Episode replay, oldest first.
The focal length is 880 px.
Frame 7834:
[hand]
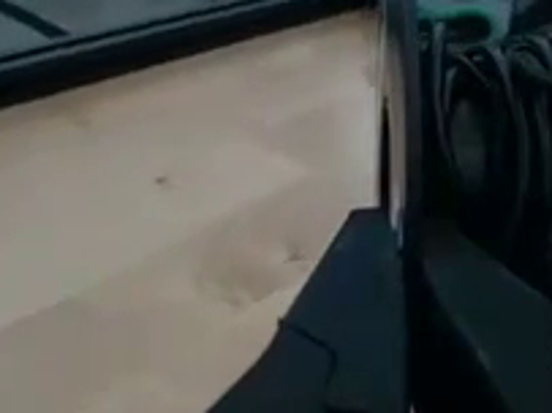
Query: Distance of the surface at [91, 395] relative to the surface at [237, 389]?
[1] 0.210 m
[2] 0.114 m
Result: [1] 0.210 m
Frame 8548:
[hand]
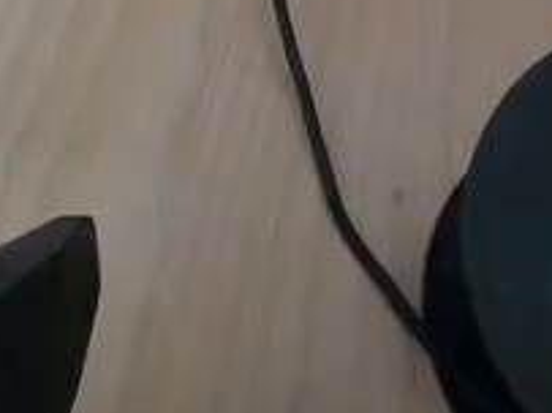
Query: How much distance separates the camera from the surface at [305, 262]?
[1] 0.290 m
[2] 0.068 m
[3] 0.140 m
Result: [3] 0.140 m
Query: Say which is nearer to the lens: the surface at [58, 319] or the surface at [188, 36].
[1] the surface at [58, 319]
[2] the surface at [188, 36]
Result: [1] the surface at [58, 319]
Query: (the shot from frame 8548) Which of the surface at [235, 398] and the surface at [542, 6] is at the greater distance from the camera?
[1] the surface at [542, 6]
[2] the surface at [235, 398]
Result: [1] the surface at [542, 6]
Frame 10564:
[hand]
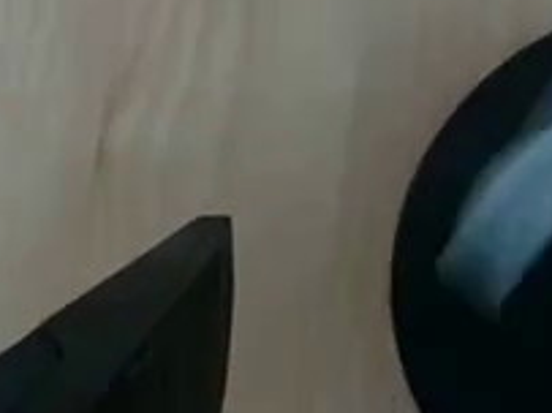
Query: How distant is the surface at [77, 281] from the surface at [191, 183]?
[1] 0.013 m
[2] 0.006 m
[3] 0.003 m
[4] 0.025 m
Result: [4] 0.025 m
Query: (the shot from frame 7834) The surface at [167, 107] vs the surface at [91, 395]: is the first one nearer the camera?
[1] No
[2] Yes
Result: [1] No
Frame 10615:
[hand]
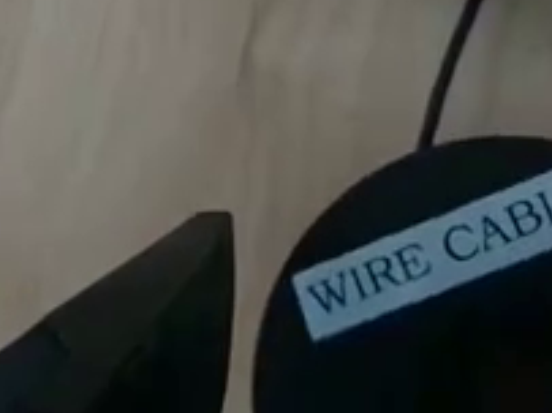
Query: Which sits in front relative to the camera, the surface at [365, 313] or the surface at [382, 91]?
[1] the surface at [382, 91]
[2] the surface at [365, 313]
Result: [2] the surface at [365, 313]
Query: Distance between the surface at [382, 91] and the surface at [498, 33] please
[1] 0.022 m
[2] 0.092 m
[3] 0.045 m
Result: [1] 0.022 m
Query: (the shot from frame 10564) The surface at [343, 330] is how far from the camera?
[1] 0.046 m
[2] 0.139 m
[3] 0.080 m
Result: [2] 0.139 m
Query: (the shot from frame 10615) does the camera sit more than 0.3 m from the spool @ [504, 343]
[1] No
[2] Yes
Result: [1] No
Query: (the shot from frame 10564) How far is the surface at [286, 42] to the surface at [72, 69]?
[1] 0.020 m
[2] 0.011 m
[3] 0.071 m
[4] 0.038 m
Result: [4] 0.038 m
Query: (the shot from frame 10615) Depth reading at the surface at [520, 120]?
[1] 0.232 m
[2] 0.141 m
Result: [2] 0.141 m
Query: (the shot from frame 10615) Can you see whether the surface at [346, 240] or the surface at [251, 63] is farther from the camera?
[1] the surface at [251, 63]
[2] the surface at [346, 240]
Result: [1] the surface at [251, 63]
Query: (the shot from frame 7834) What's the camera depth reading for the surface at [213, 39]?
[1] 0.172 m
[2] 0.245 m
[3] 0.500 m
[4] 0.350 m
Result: [3] 0.500 m
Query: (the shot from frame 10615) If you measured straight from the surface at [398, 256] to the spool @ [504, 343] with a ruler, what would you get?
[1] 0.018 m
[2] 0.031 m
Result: [1] 0.018 m
